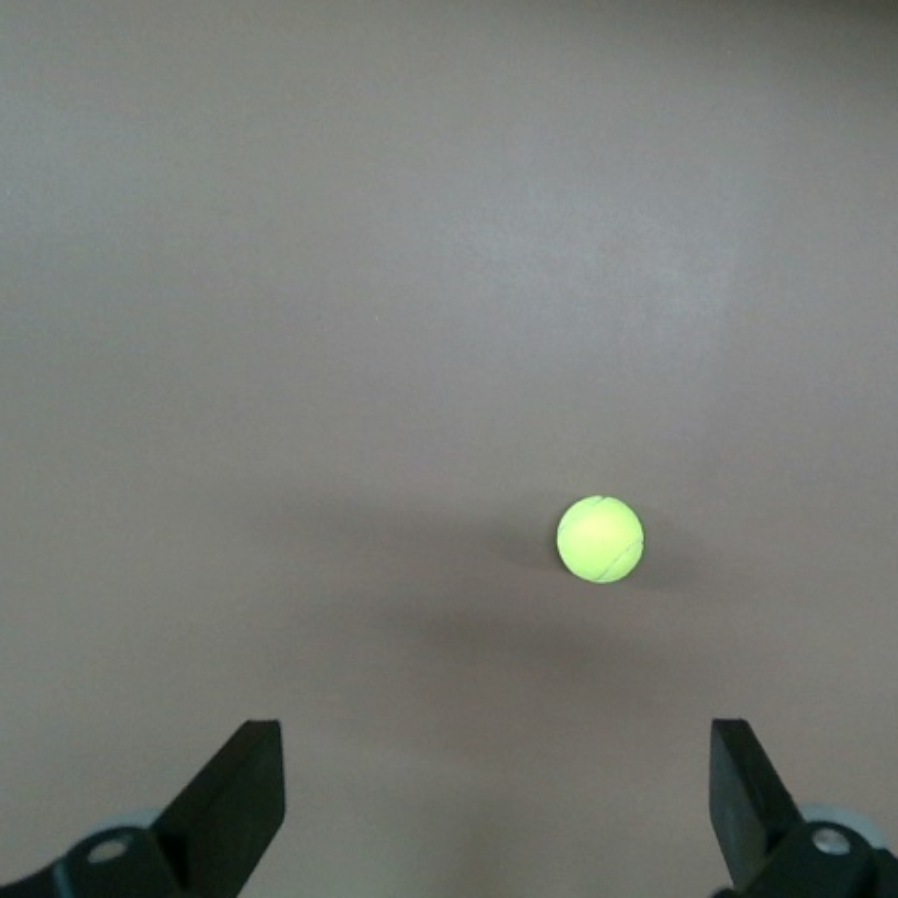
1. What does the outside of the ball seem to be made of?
It seems to be covered in fuzzy felt, like a tennis ball.
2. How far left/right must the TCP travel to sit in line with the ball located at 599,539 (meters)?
right by 0.050
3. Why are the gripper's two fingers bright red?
The gripper's fingers aren't red; they are black.
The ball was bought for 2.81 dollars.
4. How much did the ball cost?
2.81 dollars
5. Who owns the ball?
The photo can't tell that.
